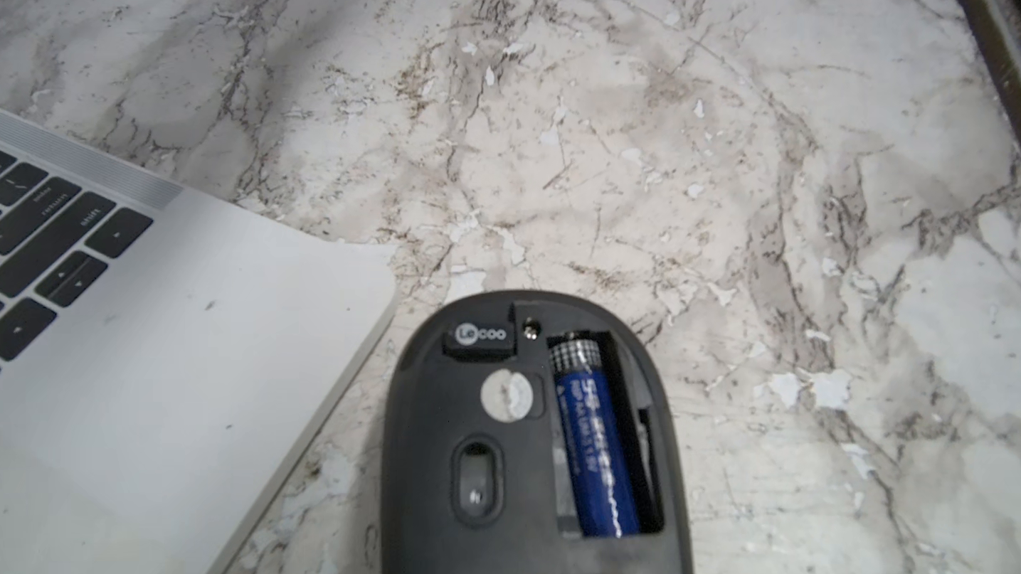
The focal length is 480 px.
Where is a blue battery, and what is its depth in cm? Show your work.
Location: (594, 447)
Edge pixels: (569, 336), (613, 536)
Span in the image = √((613 − 569)² + (536 − 336)²) = 205 px
Real span ≈ 3.6 cm
Depth = focal length × real span / span in the image = 480 × 3.6 / 205 = 8.4 cm
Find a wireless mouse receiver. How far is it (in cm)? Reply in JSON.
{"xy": [482, 338], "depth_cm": 9.6}
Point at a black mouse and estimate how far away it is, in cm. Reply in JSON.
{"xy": [531, 461], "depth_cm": 8.6}
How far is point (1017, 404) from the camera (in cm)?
12.4
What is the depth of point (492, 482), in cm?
8.4
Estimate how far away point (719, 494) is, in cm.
11.7
